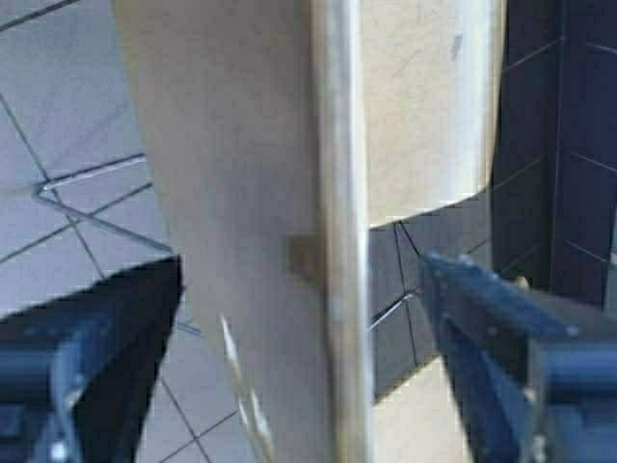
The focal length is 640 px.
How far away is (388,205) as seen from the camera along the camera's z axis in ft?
2.226

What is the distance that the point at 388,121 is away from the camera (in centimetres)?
62.9

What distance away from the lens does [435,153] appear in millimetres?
671

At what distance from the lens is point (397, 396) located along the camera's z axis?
0.876 m

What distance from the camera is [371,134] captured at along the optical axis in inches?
24.81

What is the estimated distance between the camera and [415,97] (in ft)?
2.060
